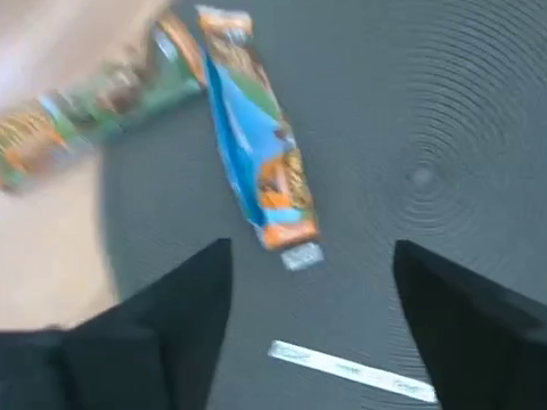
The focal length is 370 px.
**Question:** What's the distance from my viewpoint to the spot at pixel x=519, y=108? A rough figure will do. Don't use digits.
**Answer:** Twenty-three centimetres.

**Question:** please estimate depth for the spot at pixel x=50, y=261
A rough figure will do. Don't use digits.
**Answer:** Twenty-one centimetres.

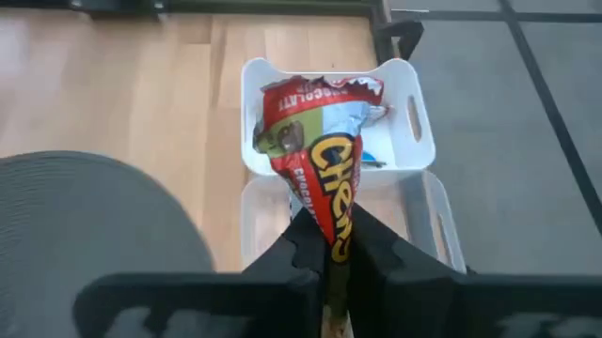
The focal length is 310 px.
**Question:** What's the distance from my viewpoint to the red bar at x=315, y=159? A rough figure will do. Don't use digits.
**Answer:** Eight centimetres.

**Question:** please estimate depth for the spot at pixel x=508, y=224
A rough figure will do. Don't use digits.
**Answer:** One hundred twenty-nine centimetres.

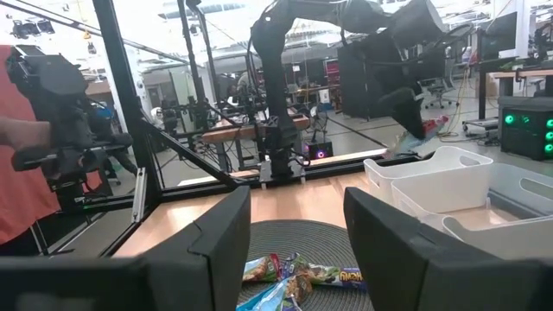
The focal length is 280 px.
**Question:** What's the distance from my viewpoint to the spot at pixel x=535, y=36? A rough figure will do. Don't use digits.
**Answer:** Three hundred thirty-three centimetres.

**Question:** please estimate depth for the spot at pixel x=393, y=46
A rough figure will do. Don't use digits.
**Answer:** Fifty centimetres.

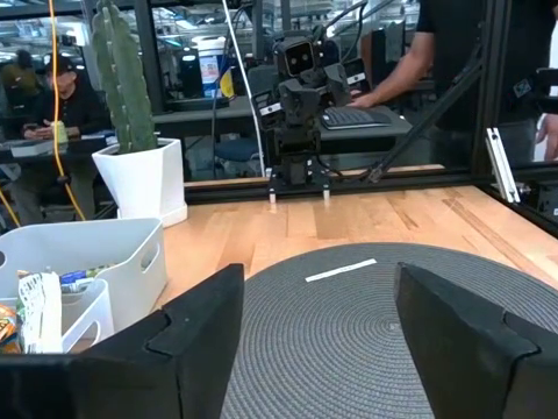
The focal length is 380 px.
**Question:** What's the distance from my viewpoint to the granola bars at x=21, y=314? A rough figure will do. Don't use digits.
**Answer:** Thirty-four centimetres.

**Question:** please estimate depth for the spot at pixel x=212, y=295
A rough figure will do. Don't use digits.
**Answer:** Eight centimetres.

